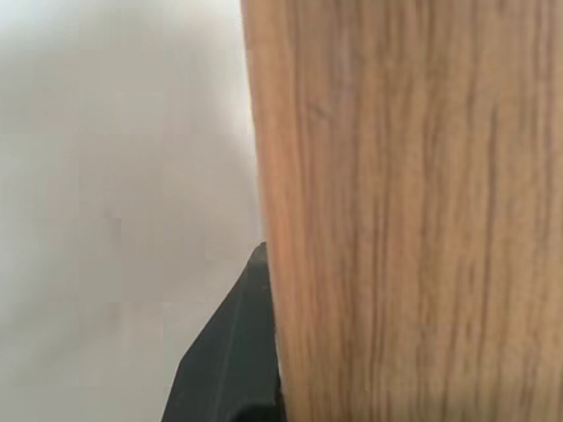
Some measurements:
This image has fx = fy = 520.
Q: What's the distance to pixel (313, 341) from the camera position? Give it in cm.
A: Around 5.3 cm.
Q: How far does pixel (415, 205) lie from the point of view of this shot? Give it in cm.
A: Depth: 4.8 cm.
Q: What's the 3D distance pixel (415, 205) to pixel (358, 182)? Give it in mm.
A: About 6 mm, straight-line.
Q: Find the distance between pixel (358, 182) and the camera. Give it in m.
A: Roughly 0.048 m from the viewpoint.
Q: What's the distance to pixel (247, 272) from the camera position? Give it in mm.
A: The camera is 76 mm from pixel (247, 272).
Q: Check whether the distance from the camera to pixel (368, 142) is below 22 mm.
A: no
